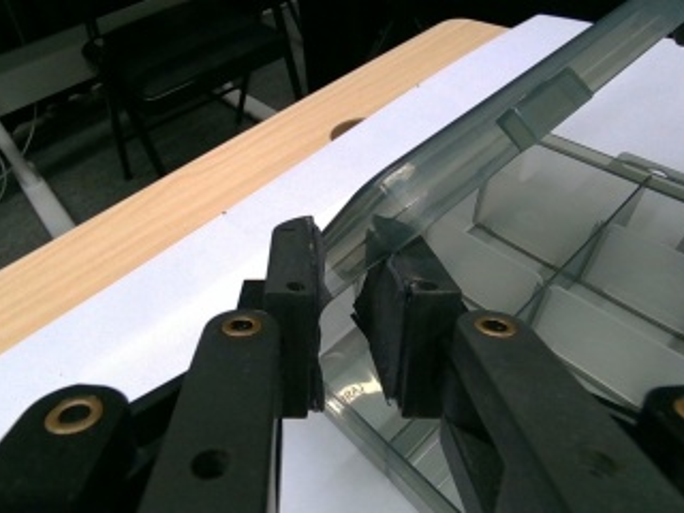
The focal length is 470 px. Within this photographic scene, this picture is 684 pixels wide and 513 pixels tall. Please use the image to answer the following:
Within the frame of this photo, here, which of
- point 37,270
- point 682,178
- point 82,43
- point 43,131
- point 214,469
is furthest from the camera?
point 43,131

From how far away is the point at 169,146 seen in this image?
60.52 inches

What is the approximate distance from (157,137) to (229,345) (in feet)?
5.55

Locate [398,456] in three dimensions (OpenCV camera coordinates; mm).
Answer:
(19, 66, 155)

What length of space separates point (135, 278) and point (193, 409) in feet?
0.80

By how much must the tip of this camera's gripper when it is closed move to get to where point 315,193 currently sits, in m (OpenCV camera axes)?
(-0.021, -0.045, 0.202)

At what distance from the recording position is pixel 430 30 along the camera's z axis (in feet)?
1.72

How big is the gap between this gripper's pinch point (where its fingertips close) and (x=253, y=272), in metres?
0.17

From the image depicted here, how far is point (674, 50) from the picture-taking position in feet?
1.35

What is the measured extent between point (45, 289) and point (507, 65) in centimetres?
40.5

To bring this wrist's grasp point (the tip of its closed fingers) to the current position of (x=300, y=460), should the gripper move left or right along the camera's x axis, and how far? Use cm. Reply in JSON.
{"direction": "left", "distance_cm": 2.0}

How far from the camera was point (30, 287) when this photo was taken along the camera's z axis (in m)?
0.30

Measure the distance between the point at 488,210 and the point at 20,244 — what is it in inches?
54.93

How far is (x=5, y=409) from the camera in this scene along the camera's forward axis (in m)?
0.22

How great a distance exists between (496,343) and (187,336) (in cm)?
20.4

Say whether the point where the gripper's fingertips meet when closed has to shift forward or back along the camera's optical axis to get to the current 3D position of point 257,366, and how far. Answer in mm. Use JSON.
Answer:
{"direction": "back", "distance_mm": 48}

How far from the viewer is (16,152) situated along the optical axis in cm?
130.0

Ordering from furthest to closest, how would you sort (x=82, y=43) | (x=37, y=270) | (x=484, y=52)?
(x=82, y=43) → (x=484, y=52) → (x=37, y=270)

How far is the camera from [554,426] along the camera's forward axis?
0.182ft

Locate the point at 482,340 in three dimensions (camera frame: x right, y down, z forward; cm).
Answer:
(2.1, 1.3, 7.2)

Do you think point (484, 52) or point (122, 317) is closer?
point (122, 317)

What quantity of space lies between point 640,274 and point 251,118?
1.55 meters

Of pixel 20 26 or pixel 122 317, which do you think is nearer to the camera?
pixel 122 317

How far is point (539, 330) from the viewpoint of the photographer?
219 mm

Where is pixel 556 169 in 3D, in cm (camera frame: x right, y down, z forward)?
(11.8, -4.8, 26.5)

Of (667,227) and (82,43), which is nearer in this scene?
(667,227)

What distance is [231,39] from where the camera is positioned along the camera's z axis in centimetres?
105.9
